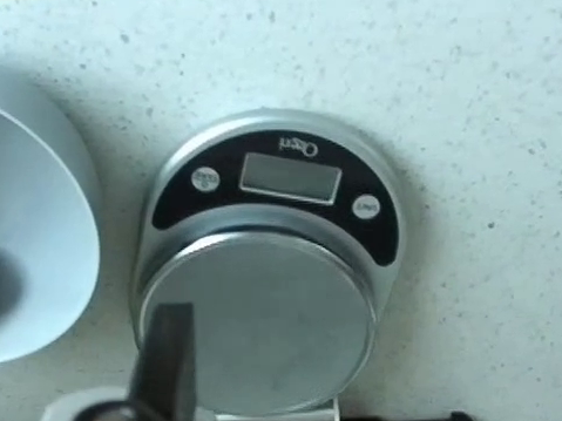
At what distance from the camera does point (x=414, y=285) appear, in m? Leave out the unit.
0.529
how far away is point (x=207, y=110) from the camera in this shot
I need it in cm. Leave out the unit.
46.2
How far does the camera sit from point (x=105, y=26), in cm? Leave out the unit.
43.6
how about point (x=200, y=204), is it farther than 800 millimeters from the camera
No
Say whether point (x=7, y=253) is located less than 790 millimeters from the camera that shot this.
Yes
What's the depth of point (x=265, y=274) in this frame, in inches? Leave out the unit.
18.6
